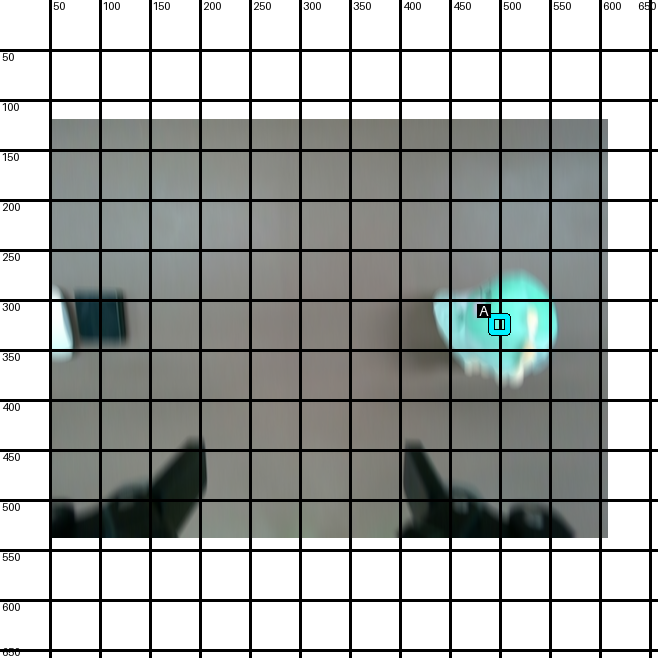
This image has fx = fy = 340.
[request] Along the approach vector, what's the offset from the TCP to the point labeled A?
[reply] 24.0 centimeters
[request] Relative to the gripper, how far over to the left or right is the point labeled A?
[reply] right 21.3 centimeters
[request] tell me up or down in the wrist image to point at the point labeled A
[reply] up
